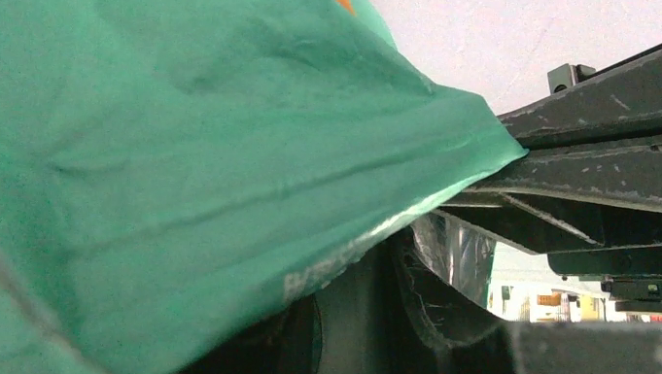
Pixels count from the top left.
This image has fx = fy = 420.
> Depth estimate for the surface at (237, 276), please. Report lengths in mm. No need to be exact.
Maybe 81 mm.
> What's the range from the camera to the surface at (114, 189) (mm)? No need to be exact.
The depth is 85 mm.
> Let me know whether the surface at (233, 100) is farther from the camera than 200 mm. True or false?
False
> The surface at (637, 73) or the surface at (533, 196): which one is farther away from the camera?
The surface at (533, 196), I'd say.
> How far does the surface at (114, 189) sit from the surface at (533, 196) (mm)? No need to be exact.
Around 99 mm.
